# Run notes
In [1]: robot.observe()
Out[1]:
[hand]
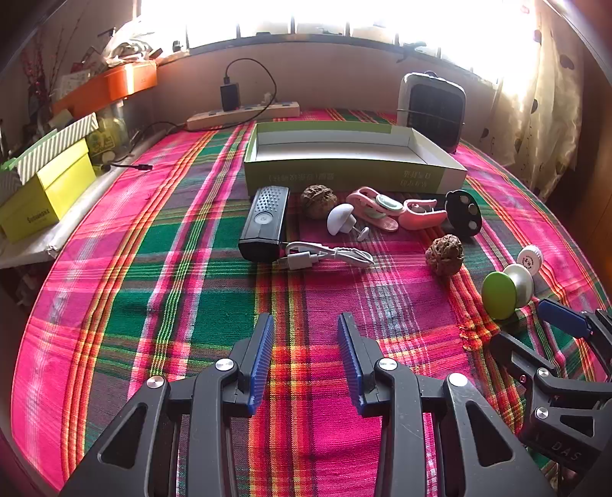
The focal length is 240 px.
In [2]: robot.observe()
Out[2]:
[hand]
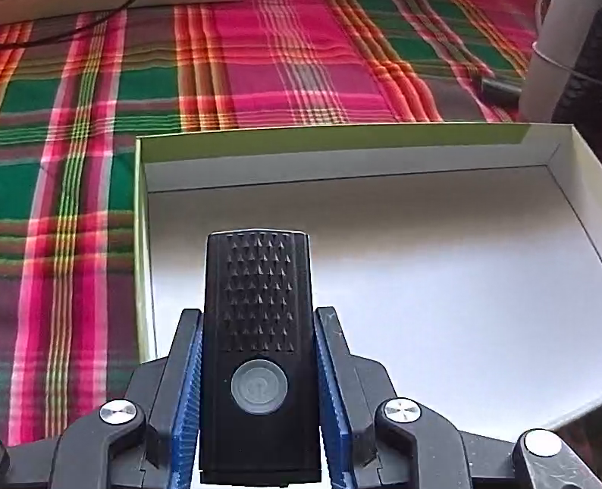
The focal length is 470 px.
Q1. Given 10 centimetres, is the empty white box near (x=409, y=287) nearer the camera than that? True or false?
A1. False

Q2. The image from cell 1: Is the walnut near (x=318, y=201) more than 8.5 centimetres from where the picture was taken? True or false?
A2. True

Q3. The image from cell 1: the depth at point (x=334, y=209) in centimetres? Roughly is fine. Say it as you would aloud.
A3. Sixteen centimetres

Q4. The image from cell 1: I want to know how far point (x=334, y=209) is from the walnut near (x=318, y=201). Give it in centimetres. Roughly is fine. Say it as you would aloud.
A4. Two centimetres

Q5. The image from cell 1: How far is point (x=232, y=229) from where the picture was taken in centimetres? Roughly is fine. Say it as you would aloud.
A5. Eighteen centimetres

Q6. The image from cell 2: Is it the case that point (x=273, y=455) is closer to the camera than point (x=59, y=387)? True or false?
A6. True

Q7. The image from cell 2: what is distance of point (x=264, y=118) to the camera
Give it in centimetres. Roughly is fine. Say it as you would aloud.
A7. Twenty-five centimetres

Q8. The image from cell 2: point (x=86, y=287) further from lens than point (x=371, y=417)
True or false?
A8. True

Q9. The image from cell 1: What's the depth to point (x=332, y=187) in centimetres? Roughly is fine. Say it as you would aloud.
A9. Twenty-one centimetres

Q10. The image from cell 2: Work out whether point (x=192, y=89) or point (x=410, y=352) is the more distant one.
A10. Point (x=192, y=89)

